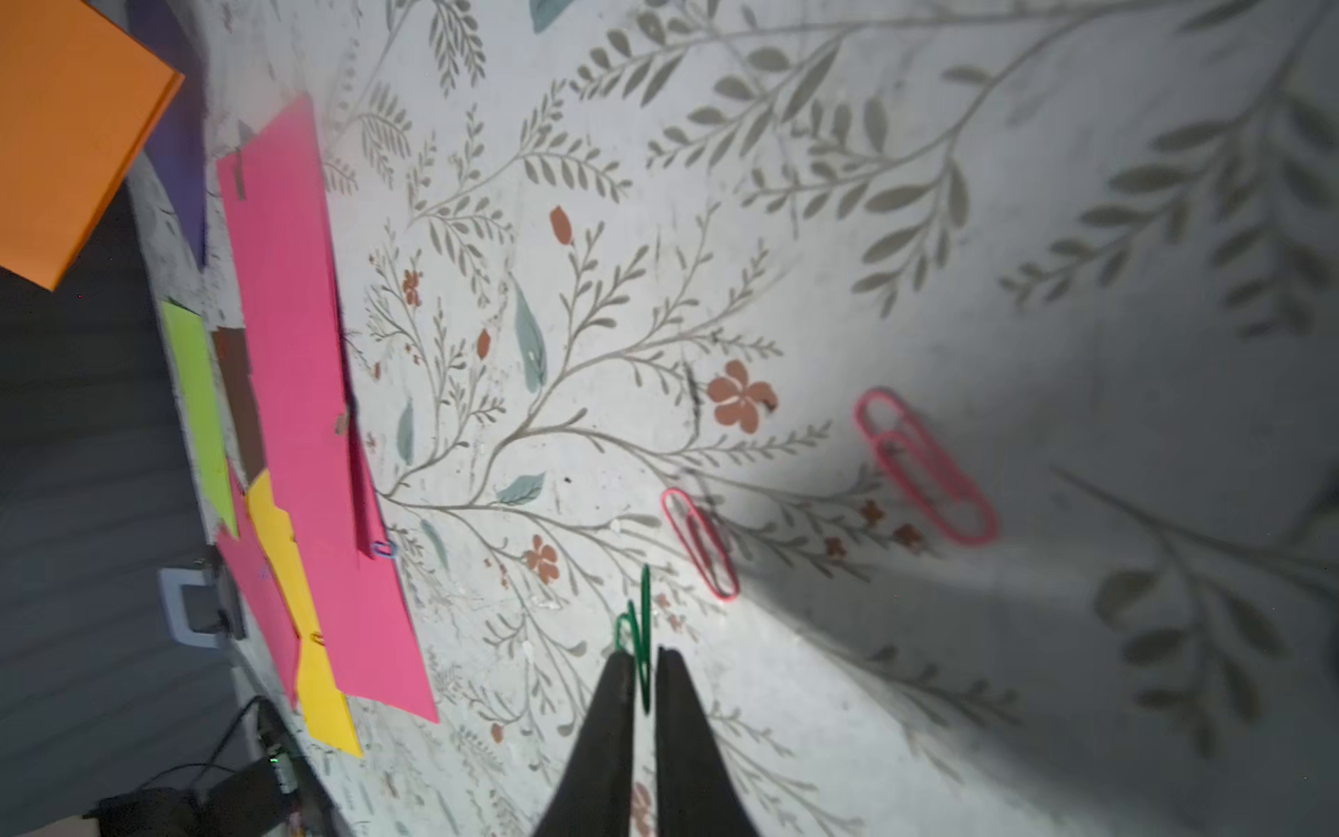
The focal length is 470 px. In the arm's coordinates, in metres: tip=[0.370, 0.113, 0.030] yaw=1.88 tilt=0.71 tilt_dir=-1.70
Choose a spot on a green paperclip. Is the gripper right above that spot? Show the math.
Green paperclip: at (641, 615)
Where the gripper would land: (710, 621)
Gap right in the picture ≈ -0.018 m
Gap up in the picture ≈ -0.004 m
Picture right, in the arm's axes = (cos(yaw), sin(yaw)) = (cos(1.88), sin(1.88)) = (-0.304, 0.953)
Picture up, in the arm's axes = (-sin(yaw), cos(yaw)) = (-0.953, -0.304)
Move = gap right × picture right + gap up × picture up = -0.018 × (-0.304, 0.953) + (-0.004) × (-0.953, -0.304) = (0.009, -0.016) m
Target = tip + move = (0.370, 0.113) + (0.009, -0.016) = (0.379, 0.097) m
Distance to move = √(0.009² + (-0.016)²) = 0.018 m
Lined up (within 0.02 m)? 0.018 < 0.02, so yes
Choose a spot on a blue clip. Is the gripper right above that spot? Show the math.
Blue clip: at (383, 547)
Where the gripper would land: (710, 621)
Gap right in the picture ≈ -0.186 m
Gap up in the picture ≈ -0.038 m (measured parallel to the ground, though from here the point appears above the landing spot)
Picture right, in the arm's axes = (cos(yaw), sin(yaw)) = (cos(1.88), sin(1.88)) = (-0.304, 0.953)
Picture up, in the arm's axes = (-sin(yaw), cos(yaw)) = (-0.953, -0.304)
Move = gap right × picture right + gap up × picture up = -0.186 × (-0.304, 0.953) + (-0.038) × (-0.953, -0.304) = (0.093, -0.166) m
Target = tip + move = (0.370, 0.113) + (0.093, -0.166) = (0.463, -0.053) m
Distance to move = √(0.093² + (-0.166)²) = 0.190 m
Lined up (within 0.02 m)? 0.190 ≥ 0.02, so no
